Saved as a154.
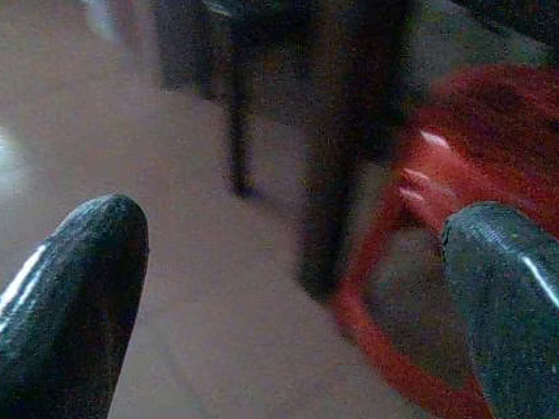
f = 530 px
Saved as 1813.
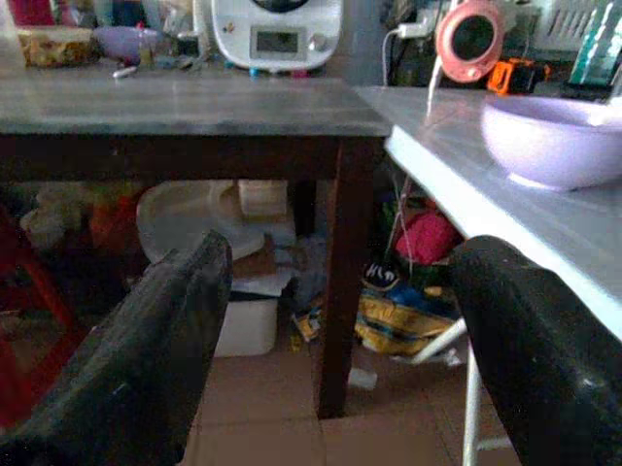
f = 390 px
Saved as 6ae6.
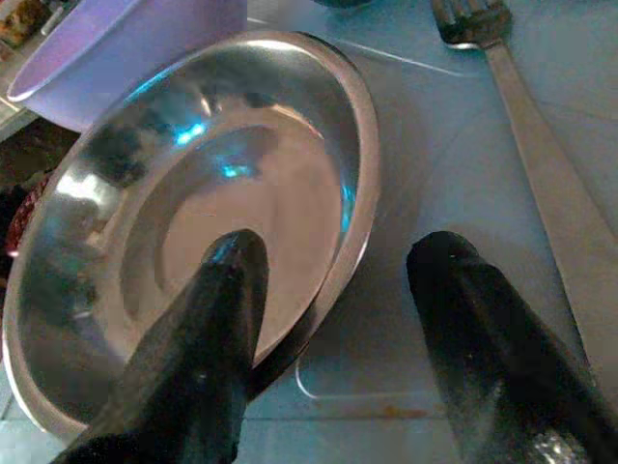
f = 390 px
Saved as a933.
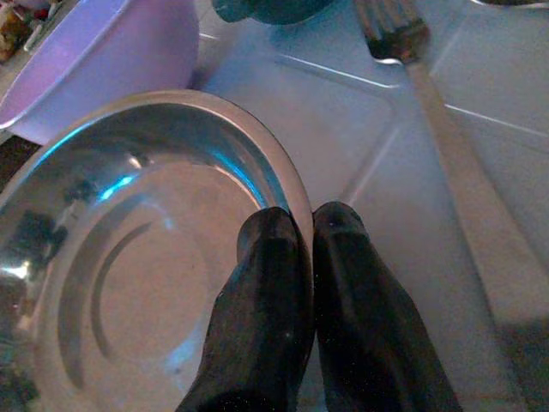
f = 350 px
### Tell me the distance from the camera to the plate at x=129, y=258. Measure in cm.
14.5 cm.

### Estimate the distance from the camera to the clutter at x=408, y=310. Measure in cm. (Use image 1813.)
86.9 cm.

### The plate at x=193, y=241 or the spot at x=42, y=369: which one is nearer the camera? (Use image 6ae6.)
The spot at x=42, y=369.

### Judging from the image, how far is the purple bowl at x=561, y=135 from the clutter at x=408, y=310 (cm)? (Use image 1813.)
64.5 cm.

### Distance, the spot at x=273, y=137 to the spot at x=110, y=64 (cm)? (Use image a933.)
11.8 cm.

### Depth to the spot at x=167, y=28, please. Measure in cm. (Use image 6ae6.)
17.2 cm.

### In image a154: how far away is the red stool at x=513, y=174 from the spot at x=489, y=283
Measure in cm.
45.0 cm.

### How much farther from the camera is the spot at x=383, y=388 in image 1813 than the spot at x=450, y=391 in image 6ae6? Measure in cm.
84.9 cm.

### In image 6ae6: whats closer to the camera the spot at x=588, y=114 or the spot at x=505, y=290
The spot at x=505, y=290.

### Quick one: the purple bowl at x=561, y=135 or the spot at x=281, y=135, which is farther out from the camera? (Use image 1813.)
The spot at x=281, y=135.

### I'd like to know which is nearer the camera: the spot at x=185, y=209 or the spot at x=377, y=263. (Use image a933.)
The spot at x=377, y=263.

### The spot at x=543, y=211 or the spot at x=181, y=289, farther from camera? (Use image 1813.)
The spot at x=543, y=211.

